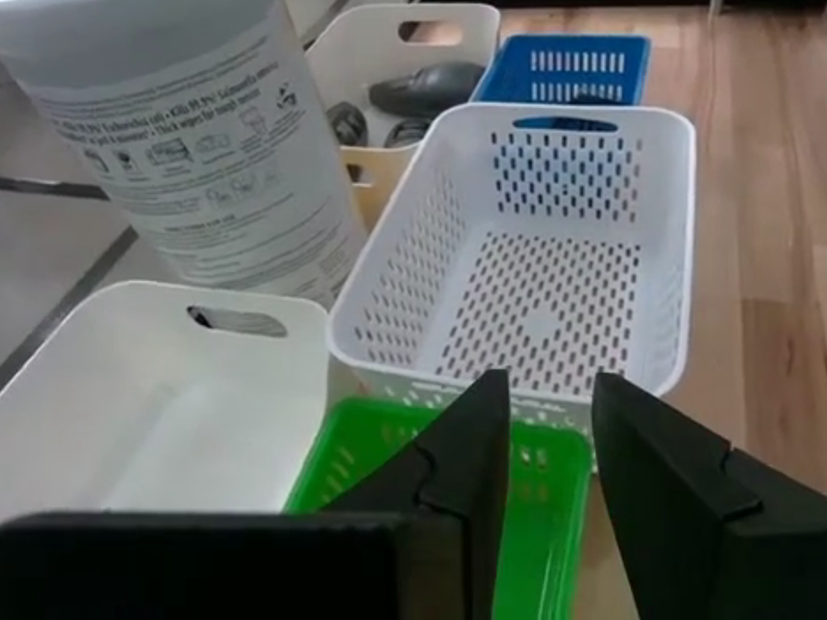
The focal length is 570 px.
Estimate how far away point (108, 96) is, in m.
0.202
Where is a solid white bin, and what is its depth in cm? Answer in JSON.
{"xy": [126, 400], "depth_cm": 30.8}
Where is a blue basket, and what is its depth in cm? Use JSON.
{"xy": [576, 64], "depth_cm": 47.0}
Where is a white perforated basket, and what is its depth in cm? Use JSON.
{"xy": [539, 265], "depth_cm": 37.3}
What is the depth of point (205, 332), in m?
0.303
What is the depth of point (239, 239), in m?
0.258
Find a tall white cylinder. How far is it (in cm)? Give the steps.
Pixel: (163, 128)
Edge pixels: (98, 181), (293, 23)
Size in pixels = √((293 − 98)² + (181 − 23)²) = 251 px
True size ≈ 10.3 cm
Depth = focal length × true size / size in pixels = 570 × 10.3 / 251 = 23.4 cm
